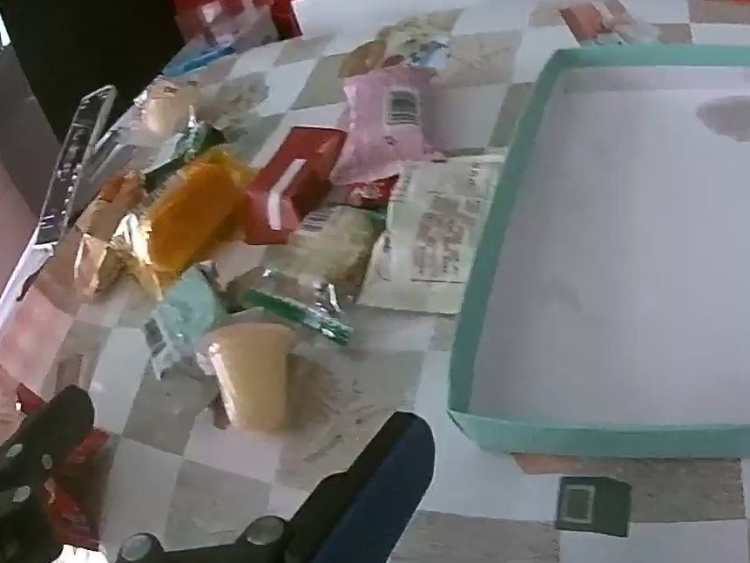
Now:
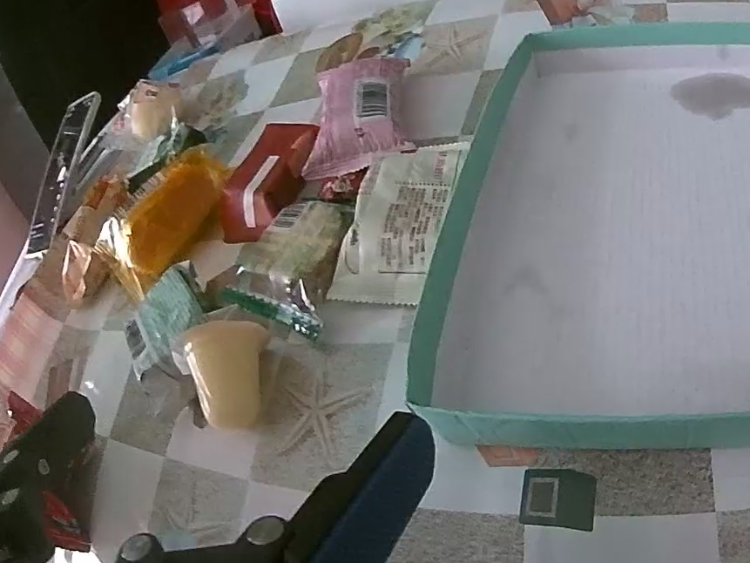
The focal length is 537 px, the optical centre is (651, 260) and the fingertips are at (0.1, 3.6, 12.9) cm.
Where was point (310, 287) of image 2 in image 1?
[340, 292]
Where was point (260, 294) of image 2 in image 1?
[287, 297]
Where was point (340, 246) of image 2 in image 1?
[371, 252]
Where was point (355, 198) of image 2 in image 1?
[387, 205]
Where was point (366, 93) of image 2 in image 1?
[395, 101]
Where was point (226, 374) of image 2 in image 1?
[252, 376]
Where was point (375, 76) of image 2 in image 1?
[404, 84]
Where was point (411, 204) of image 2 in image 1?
[444, 214]
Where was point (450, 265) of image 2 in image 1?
[487, 276]
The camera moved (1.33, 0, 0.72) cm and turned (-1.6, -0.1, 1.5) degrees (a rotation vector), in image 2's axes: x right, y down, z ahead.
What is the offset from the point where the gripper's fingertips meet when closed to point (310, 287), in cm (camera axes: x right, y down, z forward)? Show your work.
In image 1: (340, 292)
Lens distortion: too large to triangulate
Estimated depth ≈ 20.1 cm
Right of the camera ≈ -14.9 cm
Down from the camera ≈ 1.2 cm
From the fingertips = (right, down, depth) − fingertips = (-14.9, 1.2, 20.1) − (0.1, 3.6, 12.9) = (-15.0, -2.4, 7.2) cm
Is that point where the fingertips would close? no
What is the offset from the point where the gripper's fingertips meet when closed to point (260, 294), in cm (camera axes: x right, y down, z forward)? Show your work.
In image 1: (287, 297)
Lens distortion: too large to triangulate
Estimated depth ≈ 19.9 cm
Right of the camera ≈ -18.0 cm
Down from the camera ≈ 1.6 cm
From the fingertips = (right, down, depth) − fingertips = (-18.0, 1.6, 19.9) − (0.1, 3.6, 12.9) = (-18.1, -2.0, 7.0) cm
Is that point where the fingertips would close? no
